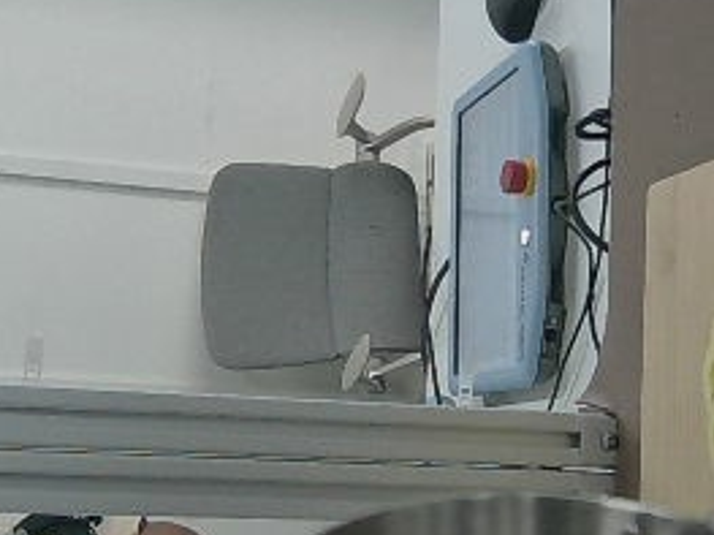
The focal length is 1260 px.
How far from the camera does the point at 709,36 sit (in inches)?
24.78

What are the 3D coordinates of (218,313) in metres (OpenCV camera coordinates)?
(-0.269, 0.091, 2.472)

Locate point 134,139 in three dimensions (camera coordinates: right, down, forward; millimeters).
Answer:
(-459, -262, 2654)

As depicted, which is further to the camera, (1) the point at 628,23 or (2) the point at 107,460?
(1) the point at 628,23

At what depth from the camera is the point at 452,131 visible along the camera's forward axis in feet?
4.144

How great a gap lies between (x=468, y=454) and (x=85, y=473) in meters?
0.196

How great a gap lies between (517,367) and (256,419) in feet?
1.518

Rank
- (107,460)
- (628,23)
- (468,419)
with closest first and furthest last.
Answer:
1. (107,460)
2. (468,419)
3. (628,23)

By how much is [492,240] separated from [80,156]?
64.51 inches

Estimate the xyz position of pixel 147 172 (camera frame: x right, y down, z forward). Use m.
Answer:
(-0.430, -0.195, 2.641)

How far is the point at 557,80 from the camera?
107.3 centimetres

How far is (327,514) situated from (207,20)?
221.8 cm

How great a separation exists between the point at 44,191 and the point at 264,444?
205.4cm

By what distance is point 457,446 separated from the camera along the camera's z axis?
0.659 meters

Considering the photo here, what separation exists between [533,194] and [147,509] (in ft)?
1.735

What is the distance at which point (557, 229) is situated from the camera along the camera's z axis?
1.039 metres

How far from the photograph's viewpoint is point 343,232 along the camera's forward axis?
253.3 centimetres

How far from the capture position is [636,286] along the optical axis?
68.0 cm

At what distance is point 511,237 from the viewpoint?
109.7 cm

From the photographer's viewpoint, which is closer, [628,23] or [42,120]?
[628,23]

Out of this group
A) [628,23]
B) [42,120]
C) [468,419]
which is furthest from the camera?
[42,120]

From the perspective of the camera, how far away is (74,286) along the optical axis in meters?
2.574

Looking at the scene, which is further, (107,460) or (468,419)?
(468,419)
